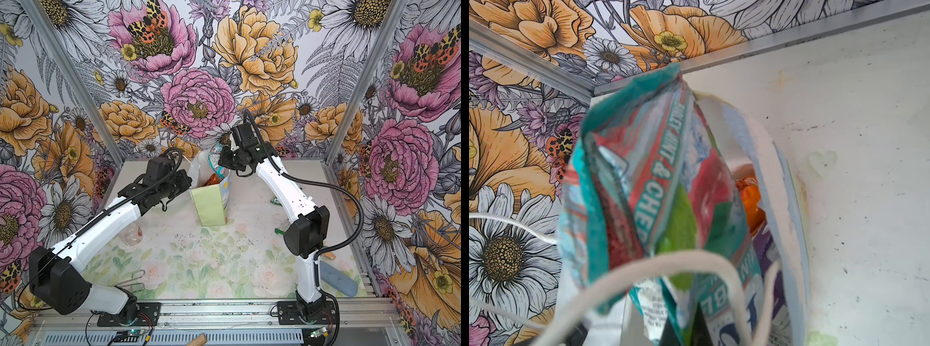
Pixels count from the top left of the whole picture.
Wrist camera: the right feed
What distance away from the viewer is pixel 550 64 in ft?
1.927

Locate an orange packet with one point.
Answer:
[749,194]

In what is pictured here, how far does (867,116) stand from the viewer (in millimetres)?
313

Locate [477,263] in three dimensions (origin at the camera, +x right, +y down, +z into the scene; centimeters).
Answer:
(-49.9, 18.9, 48.9)

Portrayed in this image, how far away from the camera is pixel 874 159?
0.987 ft

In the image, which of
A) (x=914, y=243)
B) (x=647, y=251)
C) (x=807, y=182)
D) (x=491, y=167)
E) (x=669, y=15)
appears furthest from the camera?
(x=491, y=167)

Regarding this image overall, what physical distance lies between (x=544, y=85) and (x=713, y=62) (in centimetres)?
46.1

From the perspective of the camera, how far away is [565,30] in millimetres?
459

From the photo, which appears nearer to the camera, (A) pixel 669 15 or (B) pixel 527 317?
(A) pixel 669 15

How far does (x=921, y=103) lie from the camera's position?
0.289 m

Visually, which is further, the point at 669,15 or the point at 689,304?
the point at 669,15

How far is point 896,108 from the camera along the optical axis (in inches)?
11.80

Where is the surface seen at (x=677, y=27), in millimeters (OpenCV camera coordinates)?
(-41, -242, 424)

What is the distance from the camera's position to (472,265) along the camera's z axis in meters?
0.481

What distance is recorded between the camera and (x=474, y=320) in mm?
482

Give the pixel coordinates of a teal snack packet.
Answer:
[647, 194]

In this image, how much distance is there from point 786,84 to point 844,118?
0.312 feet

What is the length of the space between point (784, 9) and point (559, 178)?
64.0 cm

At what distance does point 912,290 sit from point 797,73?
29.0 cm
